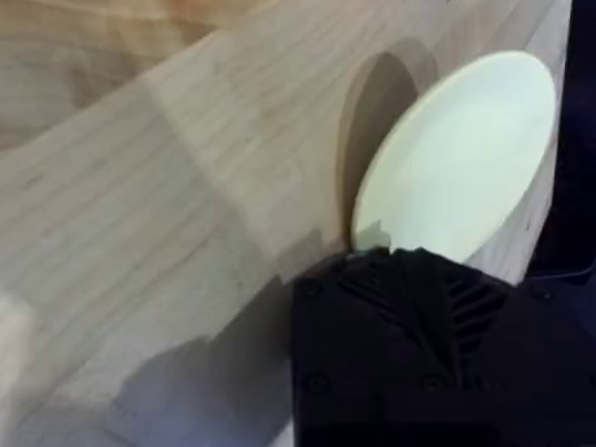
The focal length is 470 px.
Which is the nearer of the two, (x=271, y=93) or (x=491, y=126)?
(x=271, y=93)

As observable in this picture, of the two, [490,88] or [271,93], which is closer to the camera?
[271,93]

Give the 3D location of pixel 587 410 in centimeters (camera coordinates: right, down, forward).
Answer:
(6.5, 4.2, 10.8)

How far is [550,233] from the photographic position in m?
1.166

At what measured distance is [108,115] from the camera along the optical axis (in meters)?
0.095

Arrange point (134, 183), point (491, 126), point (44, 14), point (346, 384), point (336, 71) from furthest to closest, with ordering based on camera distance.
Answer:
point (491, 126) > point (336, 71) > point (346, 384) > point (134, 183) > point (44, 14)

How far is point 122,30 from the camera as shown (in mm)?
94

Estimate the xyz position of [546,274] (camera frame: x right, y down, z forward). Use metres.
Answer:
(0.584, 0.119, 1.133)

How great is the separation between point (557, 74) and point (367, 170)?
1.543 ft

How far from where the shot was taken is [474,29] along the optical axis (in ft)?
0.899

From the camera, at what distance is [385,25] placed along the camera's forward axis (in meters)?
0.185

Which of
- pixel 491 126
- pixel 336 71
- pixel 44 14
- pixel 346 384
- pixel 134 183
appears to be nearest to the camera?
pixel 44 14

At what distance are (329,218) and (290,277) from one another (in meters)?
0.029

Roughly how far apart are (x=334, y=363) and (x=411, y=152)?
0.295 feet

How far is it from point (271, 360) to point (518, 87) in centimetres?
14.0

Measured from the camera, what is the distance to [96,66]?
0.091 metres

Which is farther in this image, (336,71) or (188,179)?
(336,71)

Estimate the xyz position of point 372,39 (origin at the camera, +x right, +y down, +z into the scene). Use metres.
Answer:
(0.028, -0.069, 0.179)

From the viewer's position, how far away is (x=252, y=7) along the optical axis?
0.123 metres

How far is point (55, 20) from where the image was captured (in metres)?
0.083

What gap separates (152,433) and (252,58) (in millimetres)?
102

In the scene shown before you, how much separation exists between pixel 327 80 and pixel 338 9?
23mm

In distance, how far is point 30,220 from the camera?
8.6 cm
